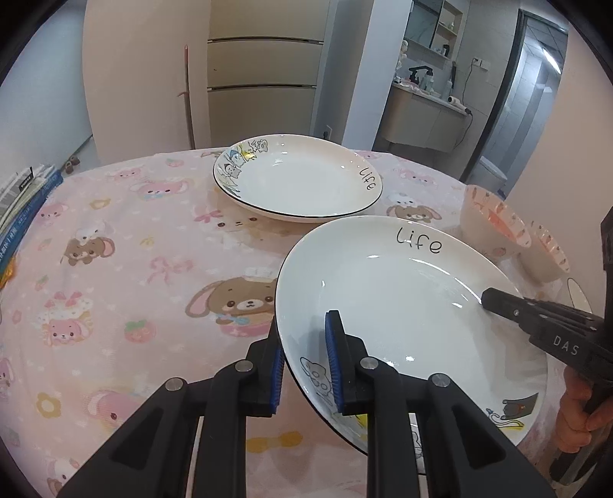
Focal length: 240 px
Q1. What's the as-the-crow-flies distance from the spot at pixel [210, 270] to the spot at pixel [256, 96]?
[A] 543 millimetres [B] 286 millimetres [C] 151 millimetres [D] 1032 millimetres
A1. D

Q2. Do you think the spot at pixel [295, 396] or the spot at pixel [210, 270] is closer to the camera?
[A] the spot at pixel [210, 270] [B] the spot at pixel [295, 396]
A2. B

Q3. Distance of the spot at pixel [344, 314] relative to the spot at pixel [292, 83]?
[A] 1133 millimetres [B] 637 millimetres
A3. A

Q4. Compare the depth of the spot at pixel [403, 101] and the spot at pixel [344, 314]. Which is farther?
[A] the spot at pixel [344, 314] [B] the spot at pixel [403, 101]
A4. B

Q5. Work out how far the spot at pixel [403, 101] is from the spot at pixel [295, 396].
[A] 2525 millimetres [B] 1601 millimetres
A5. B

